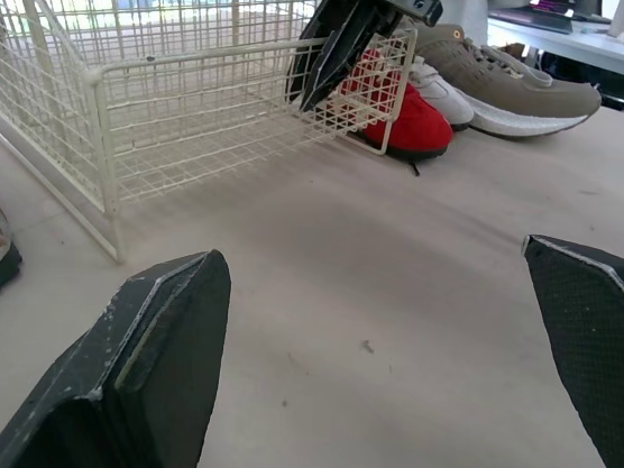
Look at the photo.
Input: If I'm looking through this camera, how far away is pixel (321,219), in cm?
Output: 29.5
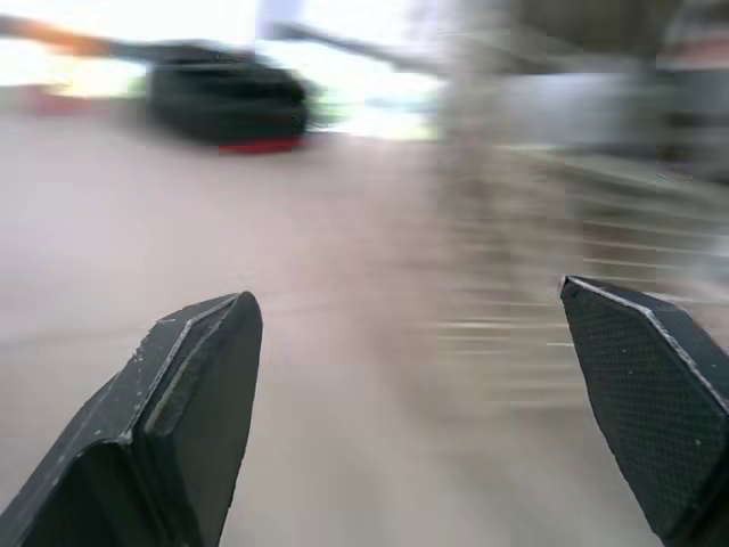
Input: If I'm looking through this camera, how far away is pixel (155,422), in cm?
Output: 5.8
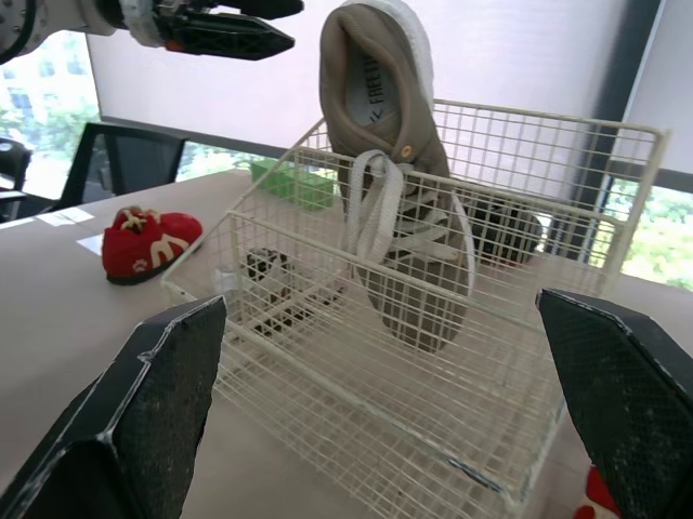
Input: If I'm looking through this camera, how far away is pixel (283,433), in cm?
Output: 30.4
